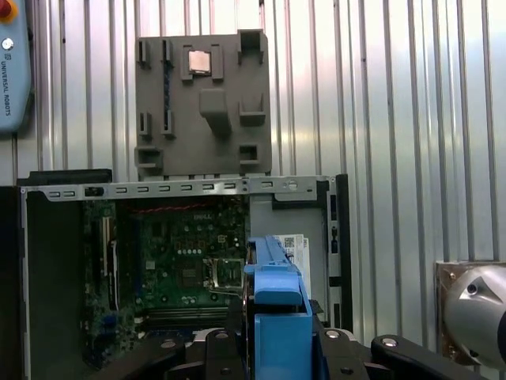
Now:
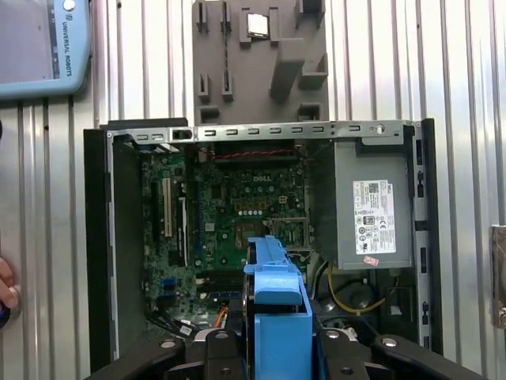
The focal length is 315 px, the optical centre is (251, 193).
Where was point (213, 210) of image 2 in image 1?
[154, 249]
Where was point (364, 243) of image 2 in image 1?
hidden
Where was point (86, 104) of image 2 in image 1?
[30, 140]
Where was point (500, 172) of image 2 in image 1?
[445, 208]
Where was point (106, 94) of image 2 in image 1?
[50, 131]
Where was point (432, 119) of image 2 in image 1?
[345, 175]
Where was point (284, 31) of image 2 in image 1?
[226, 67]
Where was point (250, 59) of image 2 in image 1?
[192, 96]
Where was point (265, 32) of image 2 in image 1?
[207, 68]
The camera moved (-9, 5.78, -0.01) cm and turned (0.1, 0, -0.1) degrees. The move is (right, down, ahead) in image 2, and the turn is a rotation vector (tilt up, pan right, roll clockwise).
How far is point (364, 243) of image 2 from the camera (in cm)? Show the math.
Match in image 1: hidden, so can't triangulate
Depth ≈ 33.1 cm
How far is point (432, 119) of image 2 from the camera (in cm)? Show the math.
Match in image 1: (345, 175)
Lens distortion: small
Corrected for the turn = (345, 175) rotated by (-0.1, 0, 0.1) degrees = (345, 176)
Shift in x = 345 - 432 = -87 px
Pixels from centre = 345 - 251 = 94 px
Depth = (focal length · move right - pixels from centre · move ahead) / shift = (315 · (-9) - 94 · (-0.01)) / (-87) = (-2835 - (-0.94)) / (-87) = -2834.06 / (-87) = 32.6 cm
